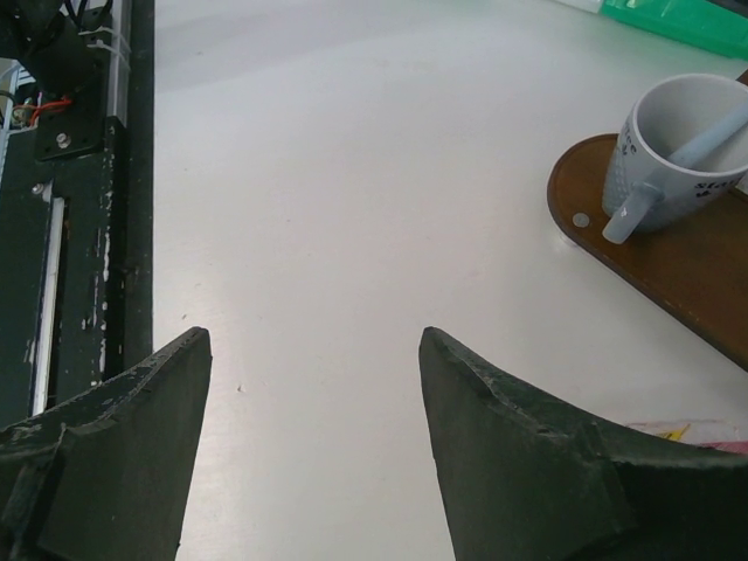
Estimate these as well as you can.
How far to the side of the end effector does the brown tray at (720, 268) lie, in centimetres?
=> right by 26.3 cm
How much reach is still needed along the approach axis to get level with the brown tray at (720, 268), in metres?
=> approximately 0.130 m
